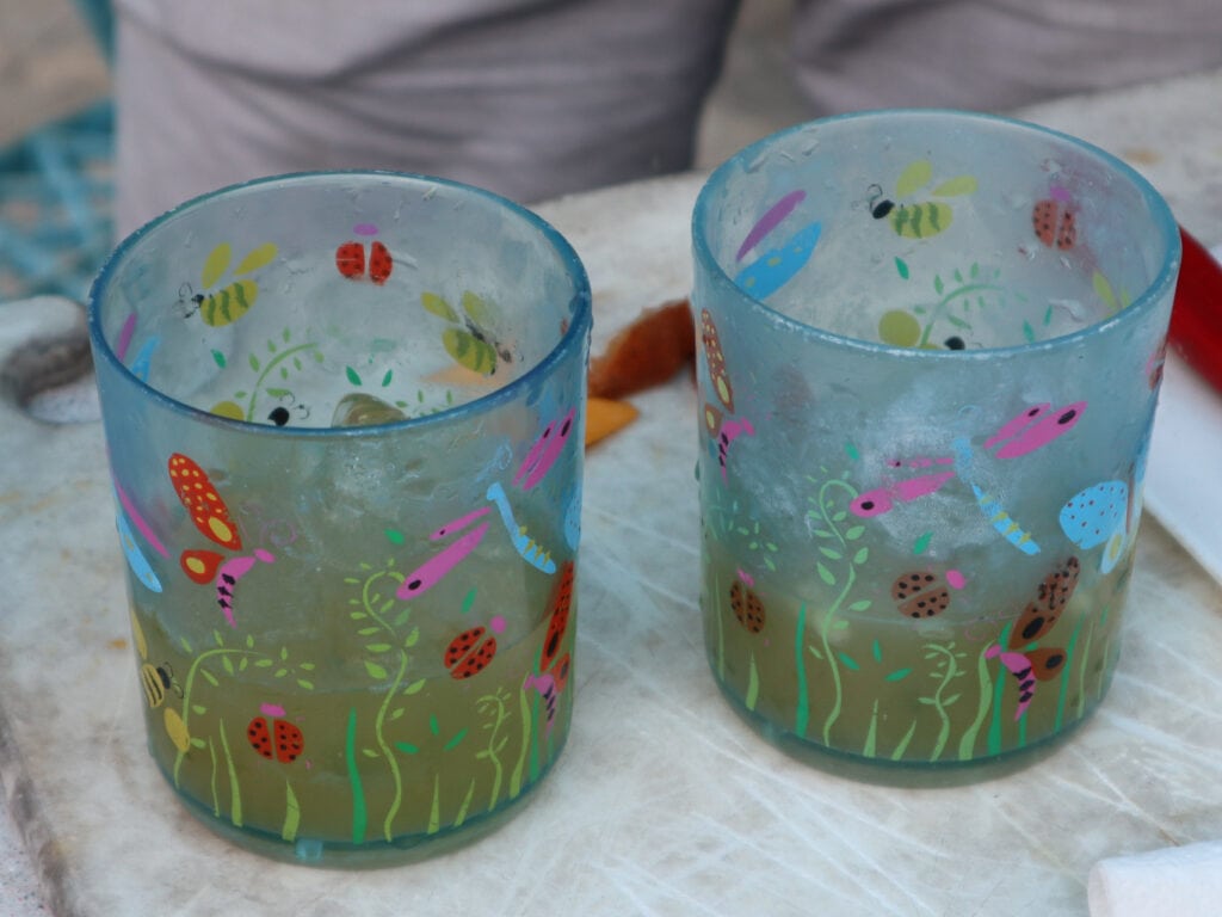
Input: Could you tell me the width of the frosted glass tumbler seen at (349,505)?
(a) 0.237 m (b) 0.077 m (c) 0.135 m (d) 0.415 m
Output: (b)
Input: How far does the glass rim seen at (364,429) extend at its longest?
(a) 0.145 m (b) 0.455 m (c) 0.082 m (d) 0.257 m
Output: (c)
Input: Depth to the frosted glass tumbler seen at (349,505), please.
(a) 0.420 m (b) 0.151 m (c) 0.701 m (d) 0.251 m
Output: (a)
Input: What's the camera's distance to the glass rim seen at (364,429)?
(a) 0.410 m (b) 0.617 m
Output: (a)
